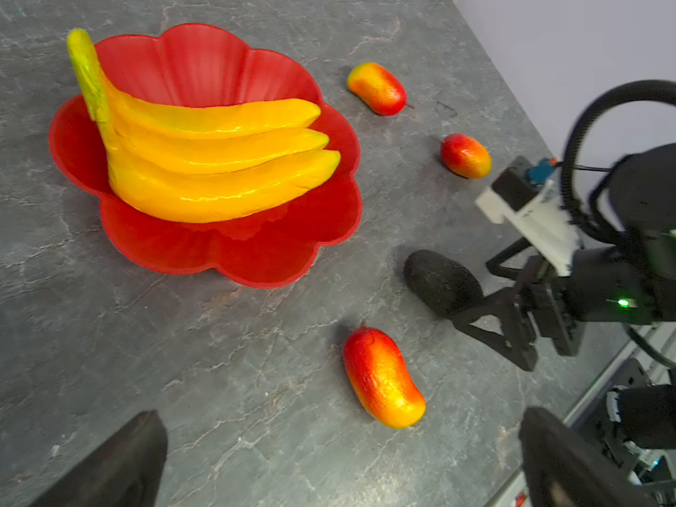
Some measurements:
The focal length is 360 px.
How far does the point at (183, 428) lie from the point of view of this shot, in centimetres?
Looks like 26.0 cm.

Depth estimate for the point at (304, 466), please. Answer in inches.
11.3 in or so.

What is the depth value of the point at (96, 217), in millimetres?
Approximately 282 mm.

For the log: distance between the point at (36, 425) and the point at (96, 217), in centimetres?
Best guess: 13.8 cm.

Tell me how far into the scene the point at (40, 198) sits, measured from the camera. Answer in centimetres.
Roughly 26.9 cm from the viewpoint.

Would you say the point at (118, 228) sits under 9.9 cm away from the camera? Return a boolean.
False

